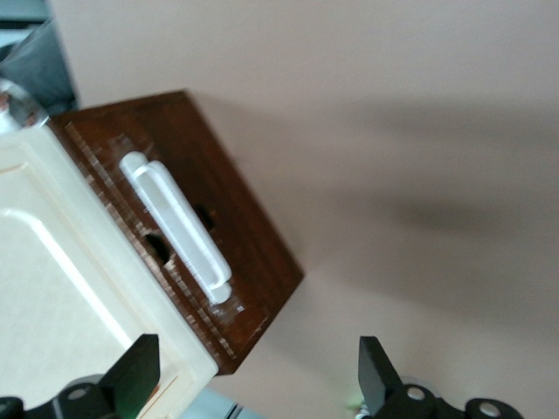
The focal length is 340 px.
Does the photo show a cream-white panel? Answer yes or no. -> yes
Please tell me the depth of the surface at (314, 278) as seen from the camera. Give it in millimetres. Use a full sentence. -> Looking through the camera, the surface at (314, 278) is about 568 mm away.
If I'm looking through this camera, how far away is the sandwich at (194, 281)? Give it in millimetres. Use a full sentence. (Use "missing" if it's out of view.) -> missing
